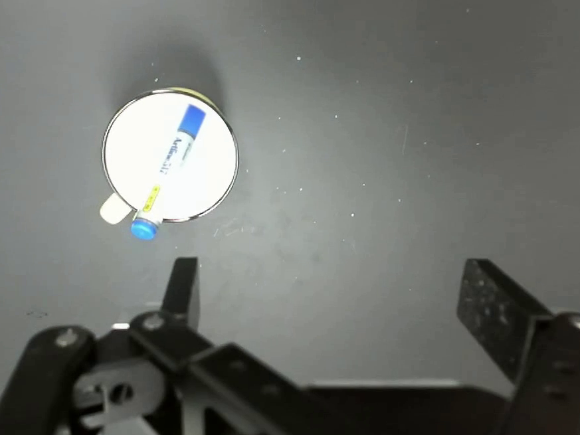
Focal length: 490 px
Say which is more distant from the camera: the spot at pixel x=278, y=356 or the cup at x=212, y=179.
spot at pixel x=278, y=356
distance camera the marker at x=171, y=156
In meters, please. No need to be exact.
0.34
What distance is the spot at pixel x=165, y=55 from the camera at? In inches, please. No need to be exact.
16
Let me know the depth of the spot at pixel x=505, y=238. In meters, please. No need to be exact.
0.50
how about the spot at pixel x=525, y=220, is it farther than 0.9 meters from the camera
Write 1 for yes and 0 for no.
0
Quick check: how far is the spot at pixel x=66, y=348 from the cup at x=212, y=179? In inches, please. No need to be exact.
10
